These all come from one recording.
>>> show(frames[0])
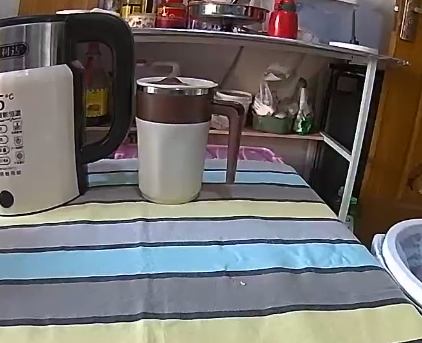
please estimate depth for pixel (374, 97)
129.1 cm

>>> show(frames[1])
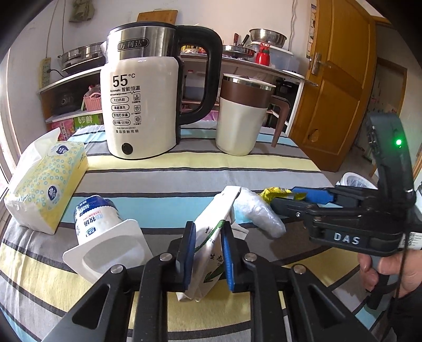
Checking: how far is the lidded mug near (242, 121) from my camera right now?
23.8 cm

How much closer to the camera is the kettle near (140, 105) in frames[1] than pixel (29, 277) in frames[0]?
10.6 cm

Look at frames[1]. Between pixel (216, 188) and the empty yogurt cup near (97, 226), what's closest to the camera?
the empty yogurt cup near (97, 226)

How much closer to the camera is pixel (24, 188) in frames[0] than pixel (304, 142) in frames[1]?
72.9 cm

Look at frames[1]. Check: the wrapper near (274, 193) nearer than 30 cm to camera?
yes

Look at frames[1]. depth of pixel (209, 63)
19.9 cm

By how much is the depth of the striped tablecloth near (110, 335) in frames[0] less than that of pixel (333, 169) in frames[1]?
108.1 cm

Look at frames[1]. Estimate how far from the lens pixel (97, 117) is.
78.3 cm

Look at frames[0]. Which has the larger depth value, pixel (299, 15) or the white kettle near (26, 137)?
pixel (299, 15)

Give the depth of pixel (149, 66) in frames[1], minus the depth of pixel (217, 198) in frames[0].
-31.1 cm

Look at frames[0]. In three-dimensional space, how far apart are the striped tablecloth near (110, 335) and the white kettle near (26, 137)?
24.8 cm

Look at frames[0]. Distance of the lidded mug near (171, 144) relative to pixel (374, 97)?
108.4 cm

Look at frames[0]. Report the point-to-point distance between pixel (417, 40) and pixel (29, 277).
130.2 cm

